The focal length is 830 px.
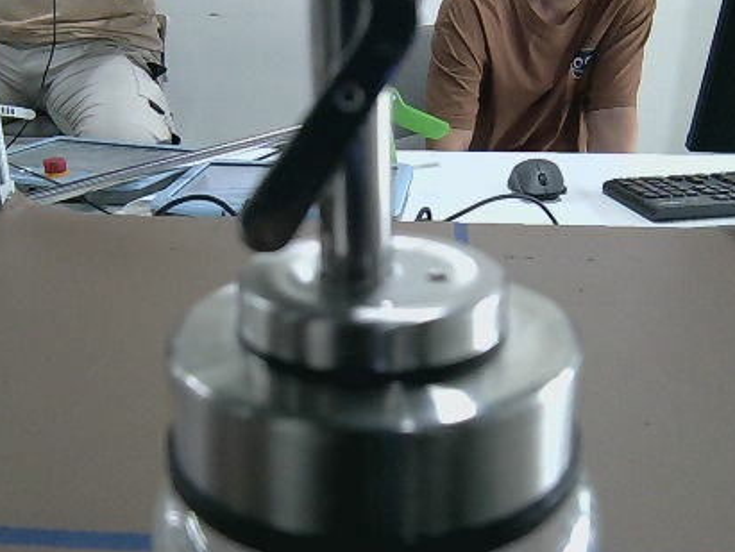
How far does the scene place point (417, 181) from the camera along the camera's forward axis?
1.178 m

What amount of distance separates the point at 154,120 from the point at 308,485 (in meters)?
1.475

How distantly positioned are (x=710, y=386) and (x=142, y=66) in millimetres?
1427

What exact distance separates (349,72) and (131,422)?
33.5cm

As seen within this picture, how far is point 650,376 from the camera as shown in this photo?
0.439 metres

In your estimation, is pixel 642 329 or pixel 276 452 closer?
pixel 276 452

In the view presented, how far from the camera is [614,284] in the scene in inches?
21.88

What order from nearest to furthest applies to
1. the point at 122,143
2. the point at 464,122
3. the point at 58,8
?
the point at 122,143 → the point at 464,122 → the point at 58,8

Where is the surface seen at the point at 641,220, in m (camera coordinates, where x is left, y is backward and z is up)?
(-0.334, -1.016, 0.067)

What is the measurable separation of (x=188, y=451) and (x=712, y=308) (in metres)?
0.490

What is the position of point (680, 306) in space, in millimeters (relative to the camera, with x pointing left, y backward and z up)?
(-197, -522, -19)

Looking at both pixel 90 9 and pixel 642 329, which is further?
pixel 90 9

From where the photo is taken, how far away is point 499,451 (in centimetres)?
8.5

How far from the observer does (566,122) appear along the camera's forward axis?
5.273ft

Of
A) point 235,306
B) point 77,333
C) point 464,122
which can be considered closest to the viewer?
point 235,306

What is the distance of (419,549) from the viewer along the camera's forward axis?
8.5 cm

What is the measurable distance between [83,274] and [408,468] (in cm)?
52.3

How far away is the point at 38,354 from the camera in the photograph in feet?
1.494

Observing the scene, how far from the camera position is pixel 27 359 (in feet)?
1.471

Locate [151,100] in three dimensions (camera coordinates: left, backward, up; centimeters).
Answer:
(39.5, -151.9, 32.0)

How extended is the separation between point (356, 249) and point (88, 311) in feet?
1.467

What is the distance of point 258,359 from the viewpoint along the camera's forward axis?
9.3 centimetres

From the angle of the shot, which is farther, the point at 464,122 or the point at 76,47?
the point at 76,47
